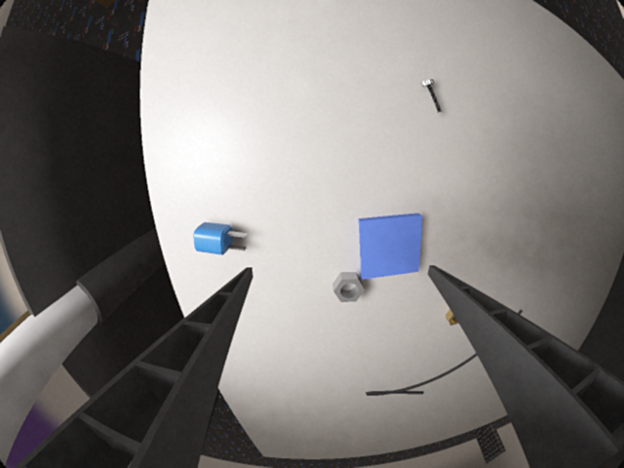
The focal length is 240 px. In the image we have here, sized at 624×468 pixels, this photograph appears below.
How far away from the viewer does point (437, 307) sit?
9.47 inches

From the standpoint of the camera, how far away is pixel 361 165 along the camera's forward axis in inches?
7.47

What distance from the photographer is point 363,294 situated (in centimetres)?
23.4

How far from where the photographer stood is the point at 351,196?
0.199m

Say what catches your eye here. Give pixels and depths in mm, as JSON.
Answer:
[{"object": "bolt", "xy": [432, 93], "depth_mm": 158}, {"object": "nut", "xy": [350, 292], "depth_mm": 226}, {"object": "plug", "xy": [215, 238], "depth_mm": 185}, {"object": "tile", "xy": [389, 245], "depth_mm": 205}]

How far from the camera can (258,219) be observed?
208mm

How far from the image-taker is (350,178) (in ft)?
0.636

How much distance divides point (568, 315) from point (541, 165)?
0.372 m

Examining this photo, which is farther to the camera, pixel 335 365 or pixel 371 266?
pixel 335 365

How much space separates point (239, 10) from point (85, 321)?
1.363 feet

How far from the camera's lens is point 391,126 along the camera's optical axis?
17.7cm

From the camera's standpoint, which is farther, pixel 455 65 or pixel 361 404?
pixel 361 404

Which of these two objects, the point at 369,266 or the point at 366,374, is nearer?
the point at 369,266

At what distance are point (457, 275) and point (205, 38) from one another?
345 mm

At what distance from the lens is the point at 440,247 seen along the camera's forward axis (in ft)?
0.703

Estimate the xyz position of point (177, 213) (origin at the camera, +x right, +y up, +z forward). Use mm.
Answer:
(-130, 20, 206)

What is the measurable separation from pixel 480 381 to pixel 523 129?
0.422 metres

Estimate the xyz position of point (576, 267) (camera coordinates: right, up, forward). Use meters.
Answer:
(0.455, -0.058, 0.225)
